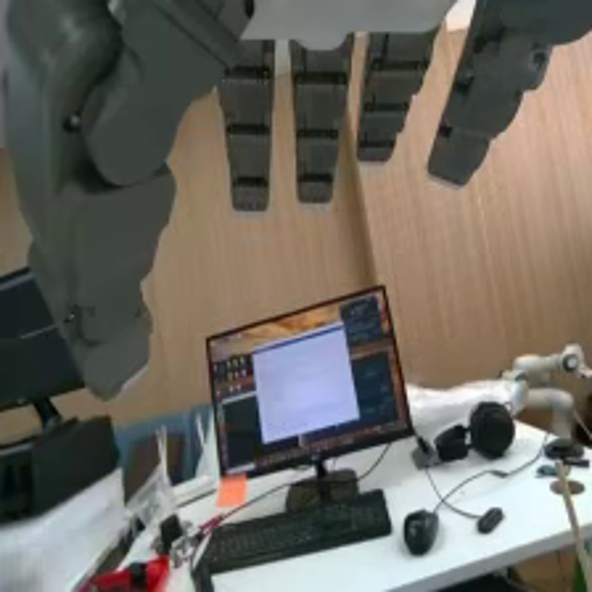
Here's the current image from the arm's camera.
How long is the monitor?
about 0.520 meters
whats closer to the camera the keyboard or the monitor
the keyboard
